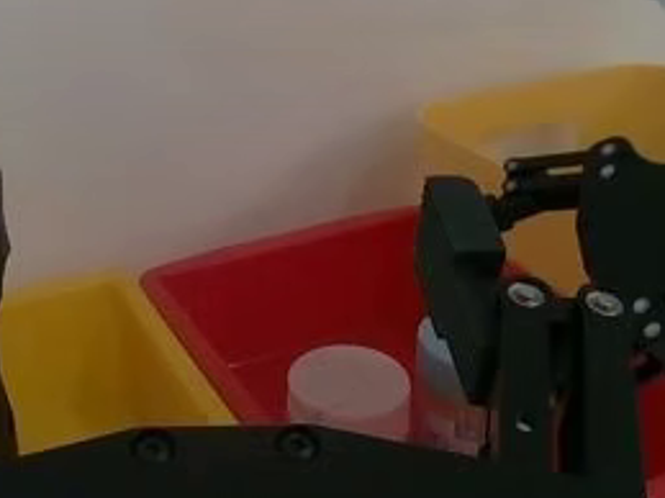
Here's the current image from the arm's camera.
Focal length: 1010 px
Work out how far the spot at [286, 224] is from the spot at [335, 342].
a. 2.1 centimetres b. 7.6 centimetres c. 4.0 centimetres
b
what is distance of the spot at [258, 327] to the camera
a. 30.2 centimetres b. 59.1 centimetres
b
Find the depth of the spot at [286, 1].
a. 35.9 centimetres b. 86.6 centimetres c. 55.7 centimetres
c
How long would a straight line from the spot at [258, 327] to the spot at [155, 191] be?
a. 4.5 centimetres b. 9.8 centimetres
b
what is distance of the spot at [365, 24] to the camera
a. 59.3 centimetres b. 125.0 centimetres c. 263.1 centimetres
a
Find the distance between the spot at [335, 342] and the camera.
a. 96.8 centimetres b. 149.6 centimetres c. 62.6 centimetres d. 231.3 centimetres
c
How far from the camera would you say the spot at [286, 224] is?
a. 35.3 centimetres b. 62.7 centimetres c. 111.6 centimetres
b
